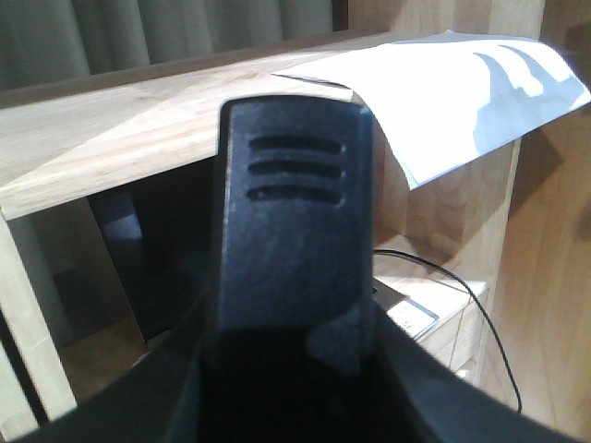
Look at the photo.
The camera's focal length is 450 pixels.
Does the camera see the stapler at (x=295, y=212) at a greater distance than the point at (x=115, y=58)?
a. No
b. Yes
a

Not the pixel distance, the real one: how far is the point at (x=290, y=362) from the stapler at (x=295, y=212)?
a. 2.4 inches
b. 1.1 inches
b

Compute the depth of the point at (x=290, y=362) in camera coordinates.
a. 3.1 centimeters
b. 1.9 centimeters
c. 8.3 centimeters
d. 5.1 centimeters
c

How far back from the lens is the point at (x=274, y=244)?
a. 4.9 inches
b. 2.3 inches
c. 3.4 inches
c

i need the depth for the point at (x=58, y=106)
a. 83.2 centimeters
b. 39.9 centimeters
b

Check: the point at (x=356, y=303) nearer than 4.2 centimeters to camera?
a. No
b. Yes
a

